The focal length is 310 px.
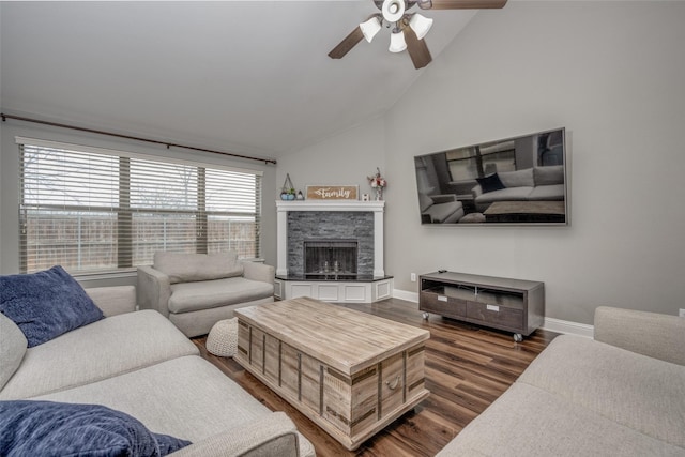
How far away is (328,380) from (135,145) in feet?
11.7

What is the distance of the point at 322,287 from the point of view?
4188mm

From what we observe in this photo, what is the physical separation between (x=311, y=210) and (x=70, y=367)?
3.37 metres

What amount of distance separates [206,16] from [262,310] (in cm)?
231

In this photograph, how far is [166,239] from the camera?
3.88 m

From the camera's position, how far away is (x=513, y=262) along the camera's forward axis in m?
3.33

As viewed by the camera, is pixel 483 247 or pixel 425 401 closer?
pixel 425 401

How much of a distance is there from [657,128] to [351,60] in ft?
9.18

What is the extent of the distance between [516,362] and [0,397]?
2983 mm

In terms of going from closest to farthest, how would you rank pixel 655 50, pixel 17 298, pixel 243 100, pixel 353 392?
pixel 353 392 → pixel 17 298 → pixel 655 50 → pixel 243 100

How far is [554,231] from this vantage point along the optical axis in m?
3.05

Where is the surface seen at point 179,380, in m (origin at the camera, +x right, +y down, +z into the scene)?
(-0.70, 0.65, 1.32)

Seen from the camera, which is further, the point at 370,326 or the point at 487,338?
the point at 487,338

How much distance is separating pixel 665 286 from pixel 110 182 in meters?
5.39

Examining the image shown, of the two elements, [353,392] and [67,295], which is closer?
[353,392]

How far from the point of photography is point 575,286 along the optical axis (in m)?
2.94

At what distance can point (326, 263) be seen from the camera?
15.3ft

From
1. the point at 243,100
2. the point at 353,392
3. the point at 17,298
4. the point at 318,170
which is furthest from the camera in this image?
the point at 318,170

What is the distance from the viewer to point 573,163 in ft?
9.58

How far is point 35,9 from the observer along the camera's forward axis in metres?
2.06

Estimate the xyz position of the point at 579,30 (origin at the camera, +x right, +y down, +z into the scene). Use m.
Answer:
(2.21, -1.84, 2.88)

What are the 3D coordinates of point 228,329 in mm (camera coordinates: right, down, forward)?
(-939, 829, 2543)

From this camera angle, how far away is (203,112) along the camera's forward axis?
11.4 ft
